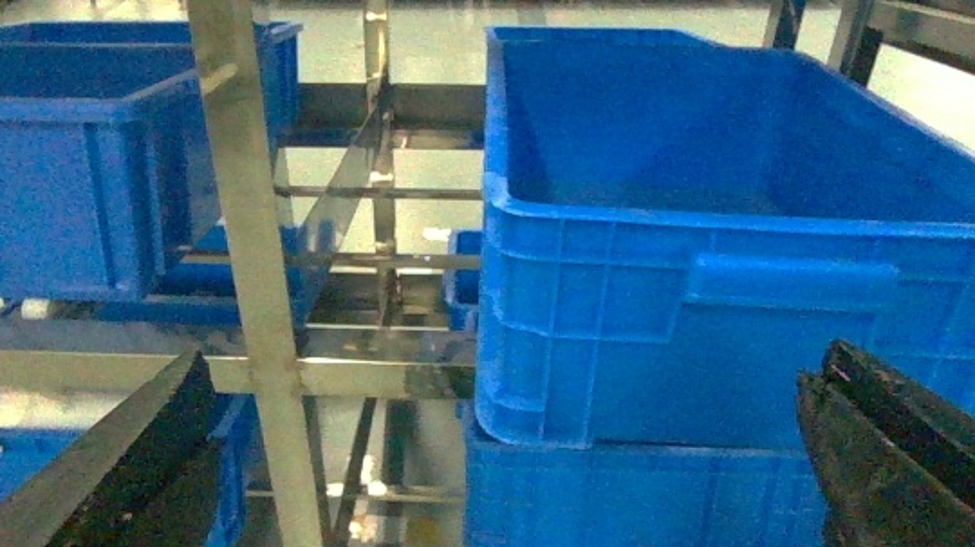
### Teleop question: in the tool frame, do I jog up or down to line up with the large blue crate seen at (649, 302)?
Down

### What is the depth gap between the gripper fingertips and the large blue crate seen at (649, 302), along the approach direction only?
About 24.1 centimetres

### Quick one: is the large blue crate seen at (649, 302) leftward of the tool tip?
No

